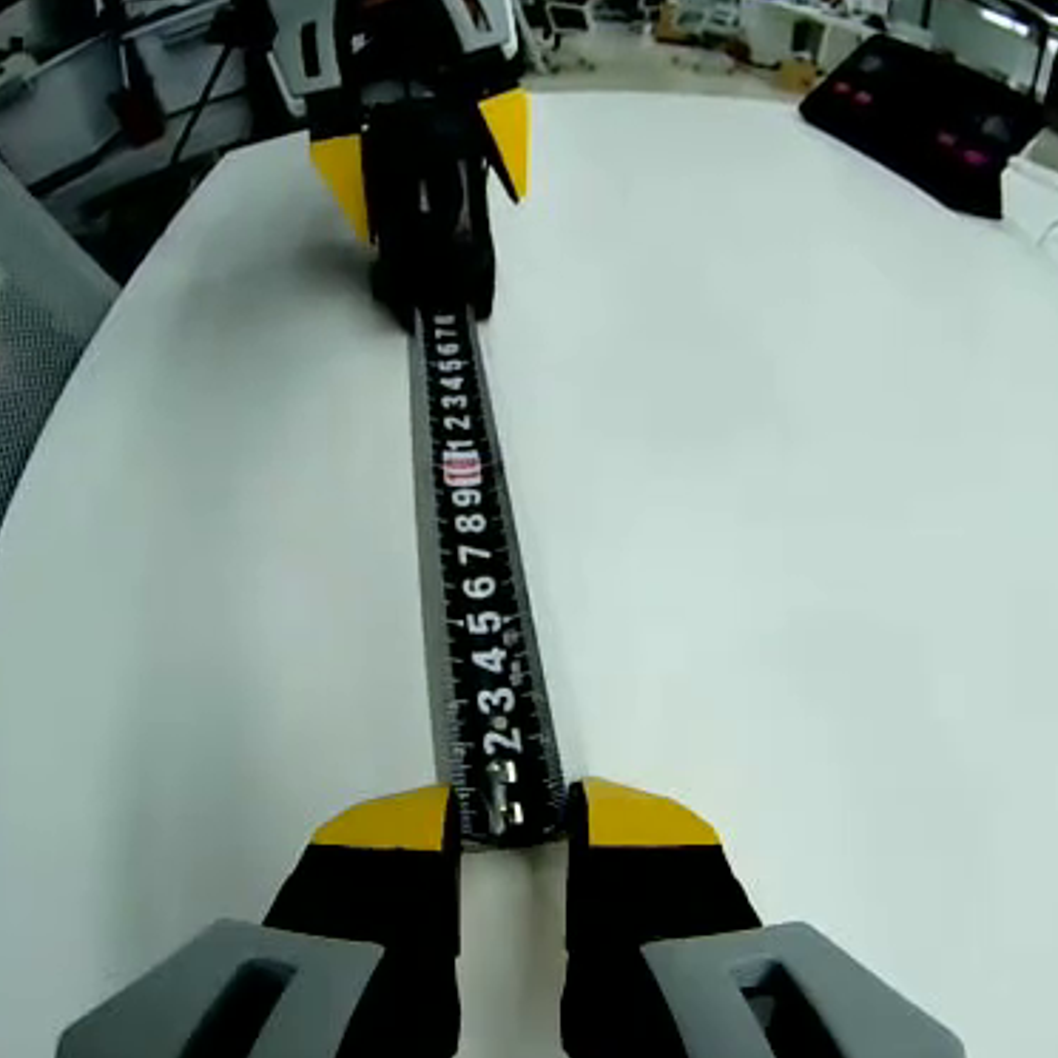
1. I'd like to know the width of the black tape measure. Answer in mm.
about 23 mm
